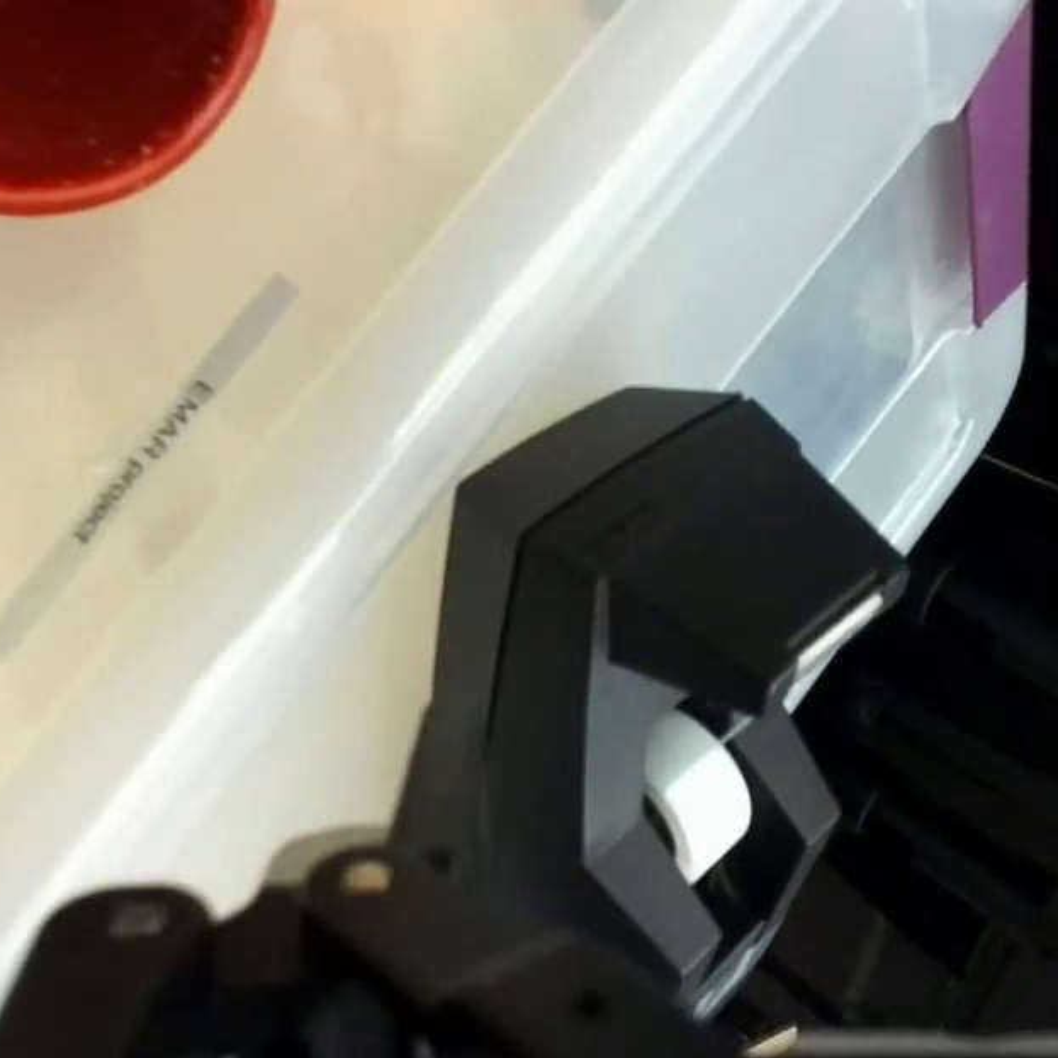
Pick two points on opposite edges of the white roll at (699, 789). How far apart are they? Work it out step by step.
Actual size ≈ 1.9 cm
Edges: (656, 807), (741, 772)
Size in pixels = √((741 − 656)² + (807 − 772)²) = 92 px
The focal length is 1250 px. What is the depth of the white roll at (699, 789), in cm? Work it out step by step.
Depth = focal length × actual size / size in pixels = 1250 × 1.9 / 92 = 25.8 cm
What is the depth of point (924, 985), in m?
1.224
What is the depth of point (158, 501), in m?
0.221
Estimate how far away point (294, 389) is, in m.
0.216
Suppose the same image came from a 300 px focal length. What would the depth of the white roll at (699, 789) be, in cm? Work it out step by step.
Depth = focal length × actual size / size in pixels = 300 × 1.9 / 92 = 6.2 cm
